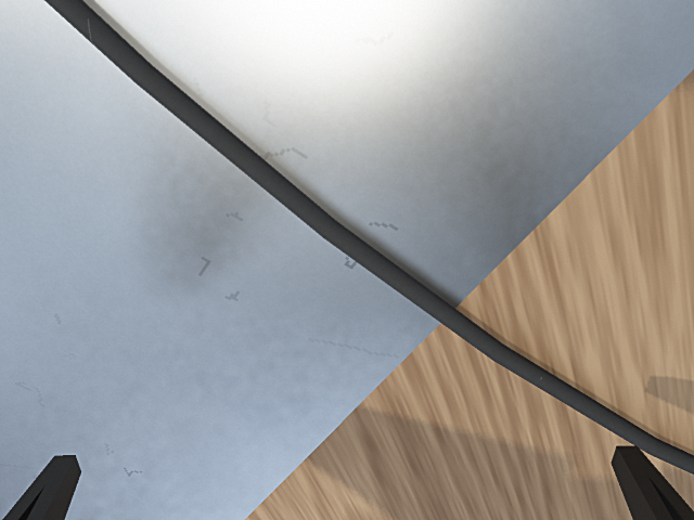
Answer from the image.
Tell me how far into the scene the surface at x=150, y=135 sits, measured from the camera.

About 11.2 centimeters

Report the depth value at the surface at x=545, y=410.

About 14.5 centimeters

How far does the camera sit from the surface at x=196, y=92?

About 10.7 centimeters

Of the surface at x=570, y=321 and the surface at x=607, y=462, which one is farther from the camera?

The surface at x=607, y=462

